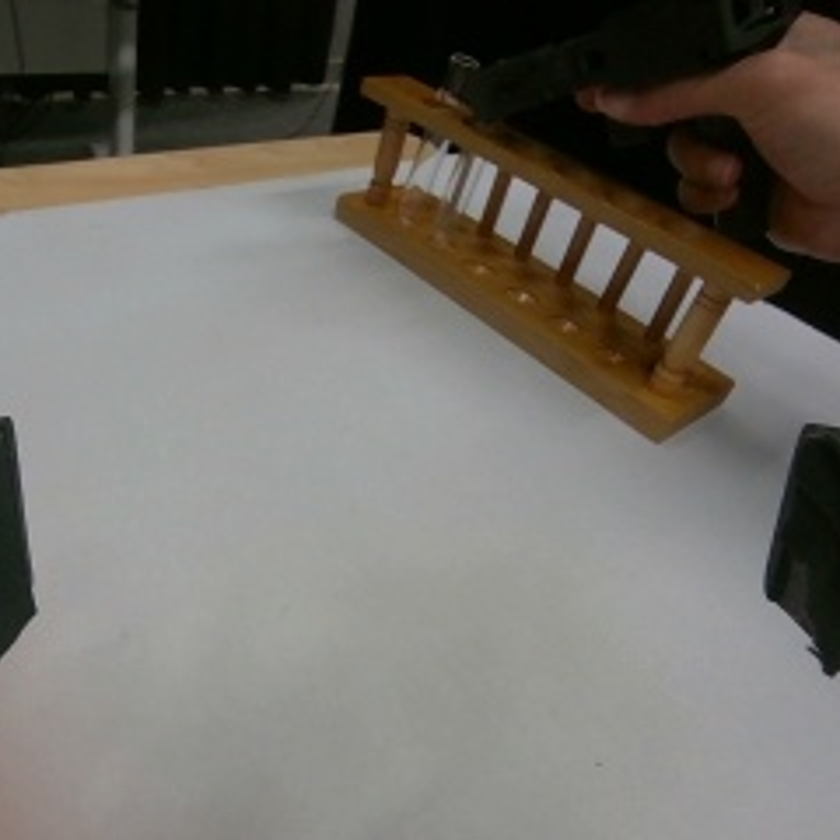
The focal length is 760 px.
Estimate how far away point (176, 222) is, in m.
0.43
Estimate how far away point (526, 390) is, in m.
0.37
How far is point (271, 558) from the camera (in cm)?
26.0
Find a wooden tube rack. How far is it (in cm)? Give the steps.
Location: (628, 358)
Edges: (500, 330), (583, 165)
Size in pixels = √((583 - 500)² + (330 - 165)²) = 185 px
Real size ≈ 9.0 cm
Distance = focal length · real size / size in pixels = 760 · 9.0 / 185 = 37.0 cm
